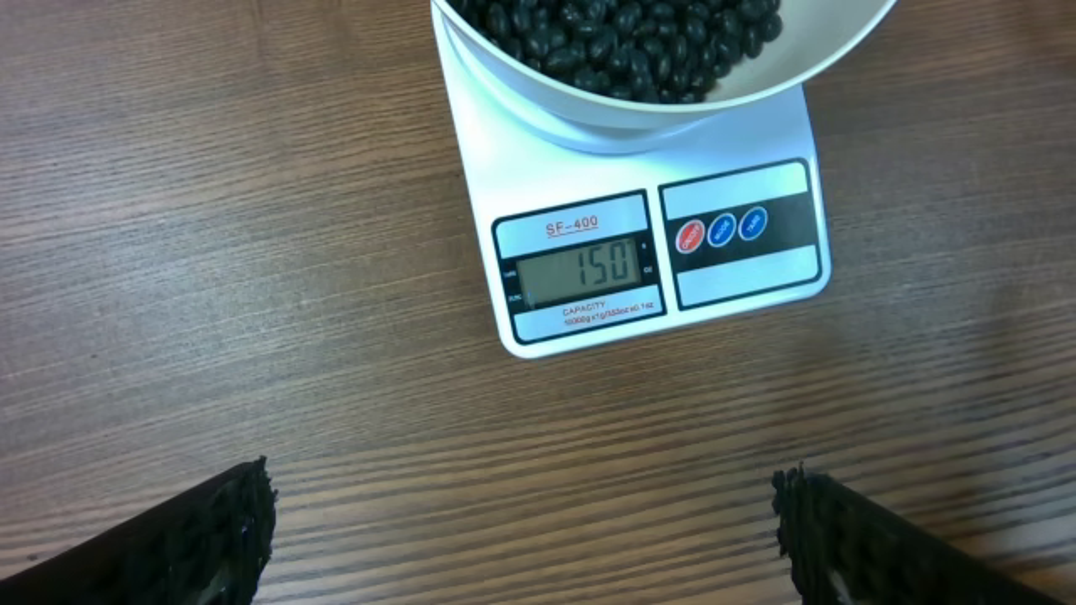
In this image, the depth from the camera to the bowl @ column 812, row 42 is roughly 0.179 metres.
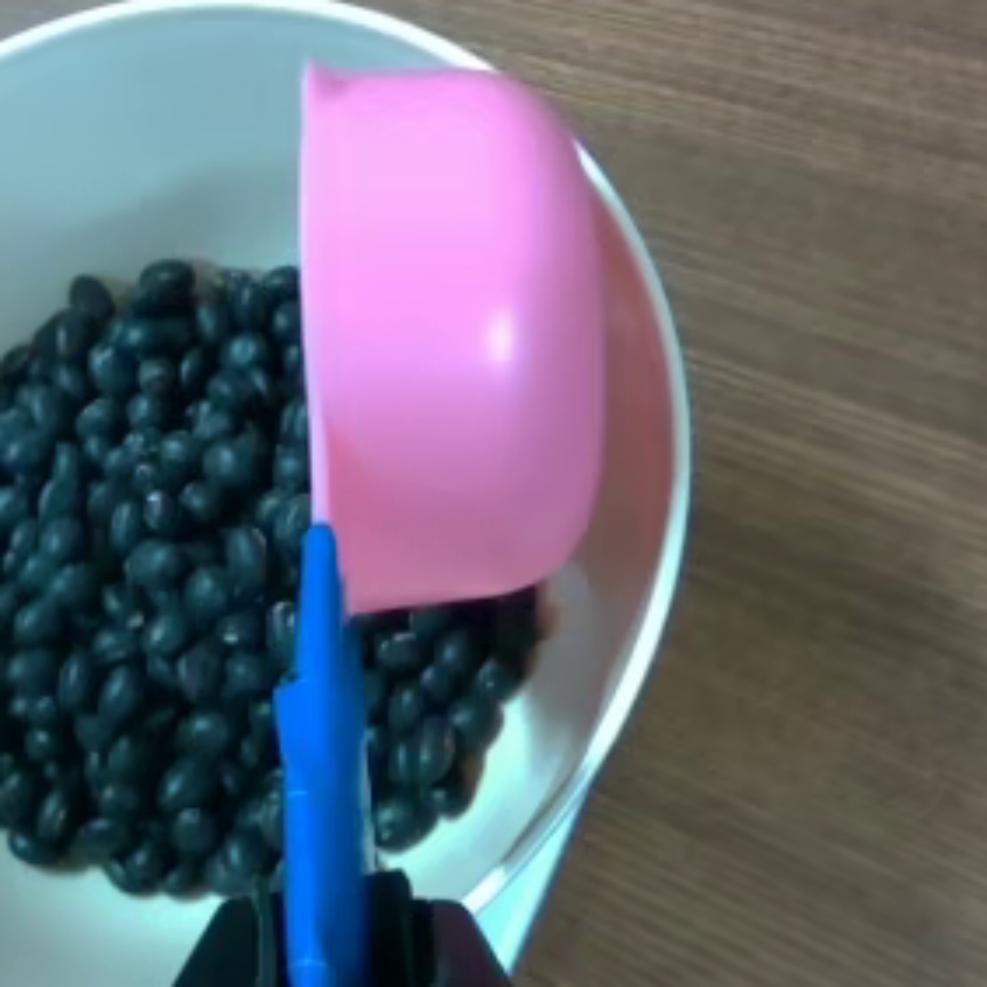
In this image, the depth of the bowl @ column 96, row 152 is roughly 0.212 metres.
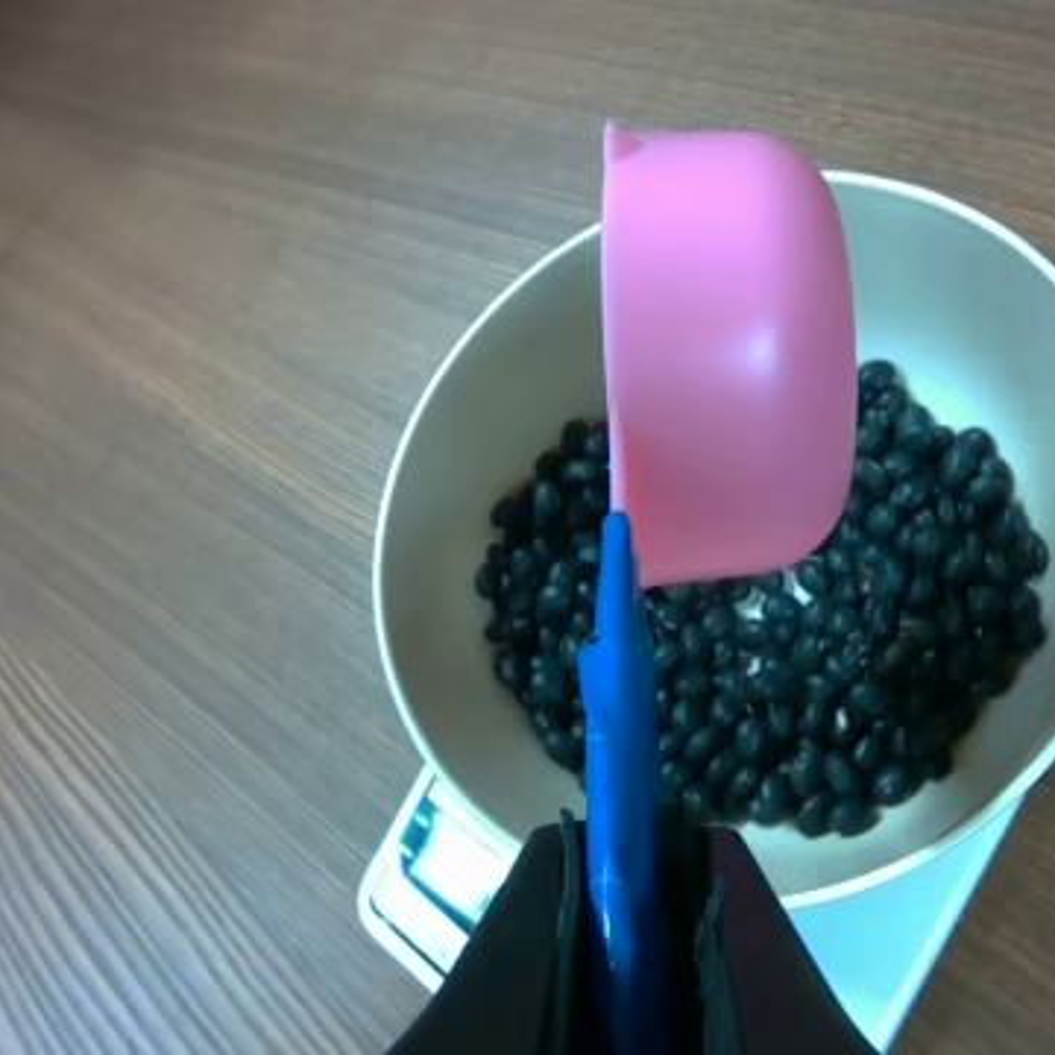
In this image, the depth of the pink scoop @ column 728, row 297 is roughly 0.125 metres.
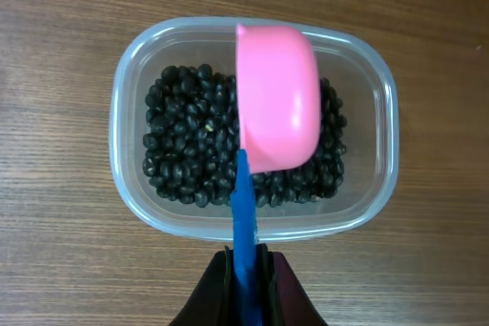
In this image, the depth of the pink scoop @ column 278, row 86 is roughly 0.125 metres.
